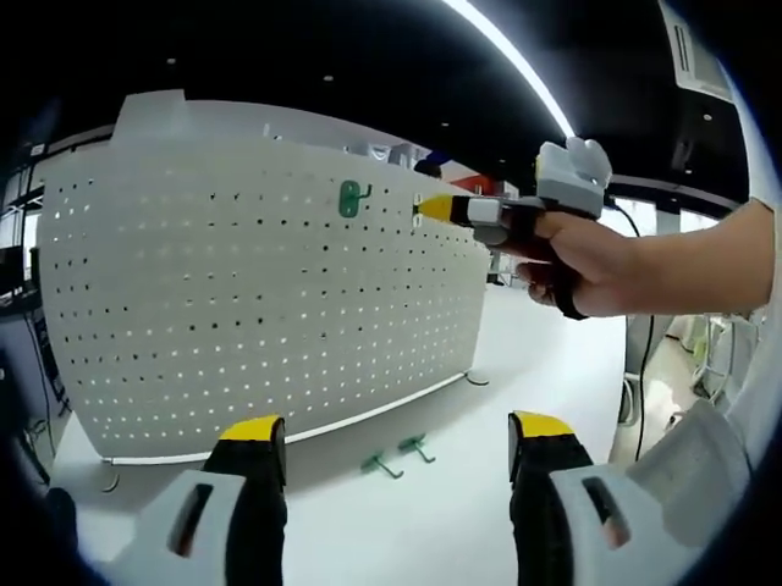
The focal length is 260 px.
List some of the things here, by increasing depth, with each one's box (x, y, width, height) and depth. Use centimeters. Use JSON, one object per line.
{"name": "green hook", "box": [360, 452, 44, 28], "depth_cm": 28.1}
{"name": "green hook", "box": [338, 179, 35, 40], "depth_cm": 28.5}
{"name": "green hook", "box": [398, 435, 38, 29], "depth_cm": 31.6}

